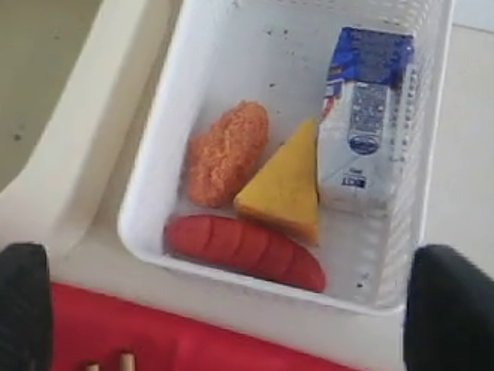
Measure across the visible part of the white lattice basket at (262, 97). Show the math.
Physical size ≈ 14.5 cm
Edges: (161, 76), (432, 133)
Size in pixels = sqrt((432 - 161)^2 + (133 - 76)^2) = 277 px
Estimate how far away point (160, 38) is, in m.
0.494
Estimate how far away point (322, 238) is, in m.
0.439
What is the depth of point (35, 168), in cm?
33.3
